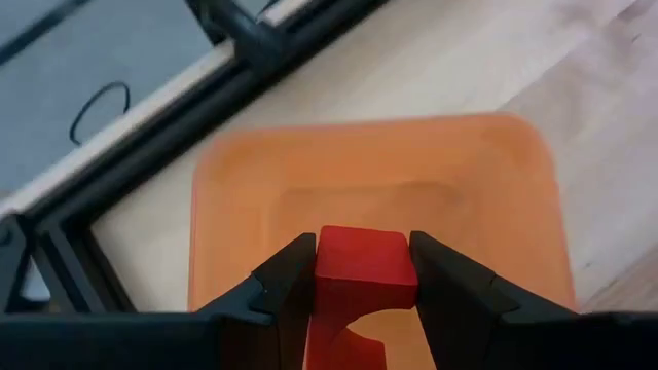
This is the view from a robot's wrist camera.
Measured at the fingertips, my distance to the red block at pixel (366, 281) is 2.1 centimetres.
